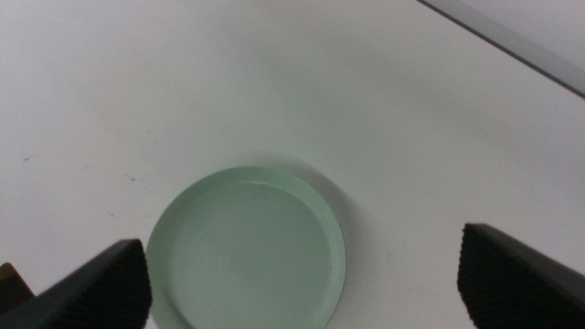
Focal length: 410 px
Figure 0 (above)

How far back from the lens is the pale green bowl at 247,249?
0.412 m
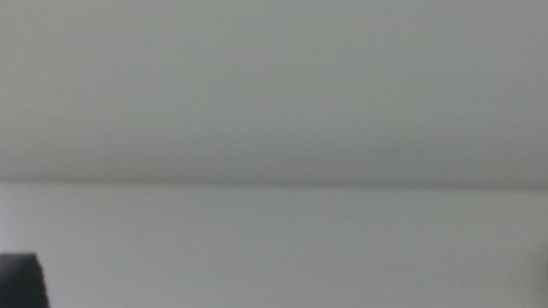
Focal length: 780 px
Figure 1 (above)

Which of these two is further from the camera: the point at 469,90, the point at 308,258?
the point at 469,90
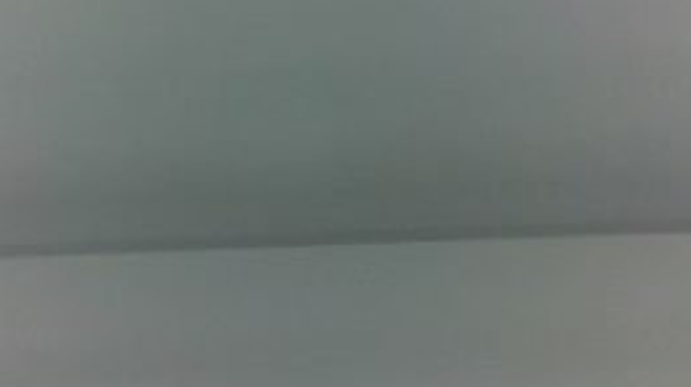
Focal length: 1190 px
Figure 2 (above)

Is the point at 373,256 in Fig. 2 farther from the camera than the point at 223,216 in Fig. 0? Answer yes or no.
yes
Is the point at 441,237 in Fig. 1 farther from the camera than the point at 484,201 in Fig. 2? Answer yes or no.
no
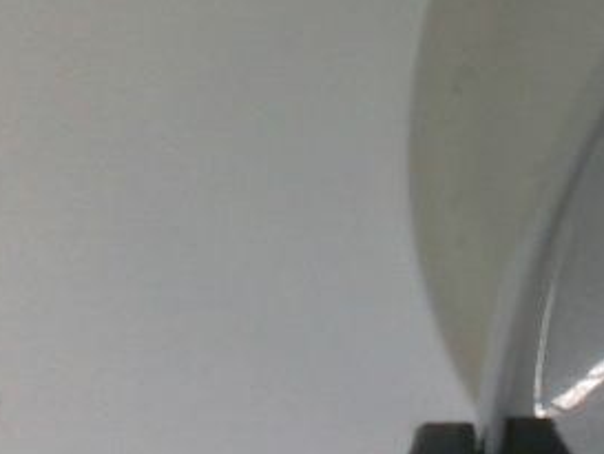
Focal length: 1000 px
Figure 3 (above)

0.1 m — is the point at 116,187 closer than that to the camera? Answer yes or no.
no
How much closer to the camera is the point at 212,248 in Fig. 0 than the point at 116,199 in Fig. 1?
0.190 m
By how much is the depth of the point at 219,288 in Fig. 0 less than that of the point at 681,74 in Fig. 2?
0.269 m
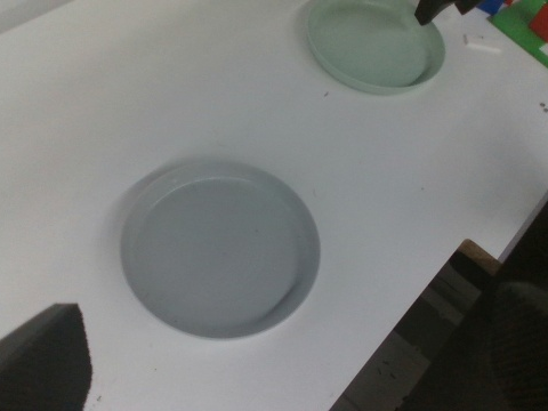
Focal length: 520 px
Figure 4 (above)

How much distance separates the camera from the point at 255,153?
0.572 m
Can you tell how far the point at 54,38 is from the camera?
0.608 m
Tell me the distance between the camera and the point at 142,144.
0.551 m
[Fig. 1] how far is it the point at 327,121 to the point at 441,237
0.144 m
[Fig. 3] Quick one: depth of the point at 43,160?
0.200 m
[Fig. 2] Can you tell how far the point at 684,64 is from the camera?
0.666 m
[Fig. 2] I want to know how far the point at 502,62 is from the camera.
0.658 m
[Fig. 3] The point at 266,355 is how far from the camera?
0.207 m
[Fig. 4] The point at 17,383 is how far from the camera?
0.091 m
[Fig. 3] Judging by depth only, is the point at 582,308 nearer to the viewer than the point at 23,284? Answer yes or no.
yes
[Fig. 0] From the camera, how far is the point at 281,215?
0.423 m
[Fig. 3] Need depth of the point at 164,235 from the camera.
0.202 m
